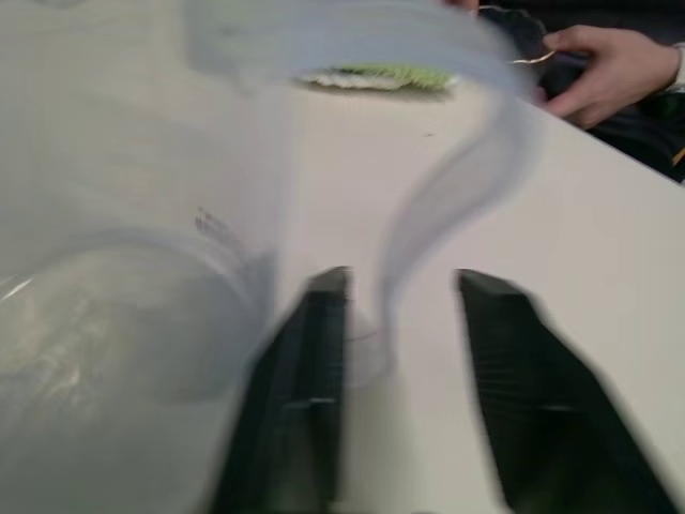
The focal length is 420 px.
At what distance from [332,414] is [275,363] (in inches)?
0.46

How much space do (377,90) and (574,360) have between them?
0.205 meters

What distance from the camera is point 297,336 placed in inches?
2.80

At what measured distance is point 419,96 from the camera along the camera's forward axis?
0.794 feet

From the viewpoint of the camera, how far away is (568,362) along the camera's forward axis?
0.069 meters

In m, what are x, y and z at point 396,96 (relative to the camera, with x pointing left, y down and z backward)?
(-0.034, -0.091, -0.239)

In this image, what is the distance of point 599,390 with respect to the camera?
0.065m

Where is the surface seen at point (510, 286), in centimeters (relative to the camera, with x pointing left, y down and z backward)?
(-3.6, 0.6, -8.6)

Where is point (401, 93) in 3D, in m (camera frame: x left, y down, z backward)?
(-0.037, -0.093, -0.242)

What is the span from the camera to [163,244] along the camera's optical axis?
0.149 meters

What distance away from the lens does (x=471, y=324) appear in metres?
0.085

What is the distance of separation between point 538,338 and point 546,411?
1.3cm

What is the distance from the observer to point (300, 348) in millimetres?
69

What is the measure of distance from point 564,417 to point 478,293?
0.028 metres

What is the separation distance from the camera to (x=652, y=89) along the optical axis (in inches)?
18.13

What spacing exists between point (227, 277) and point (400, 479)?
8.4 centimetres

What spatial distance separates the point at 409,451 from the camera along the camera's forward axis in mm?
90
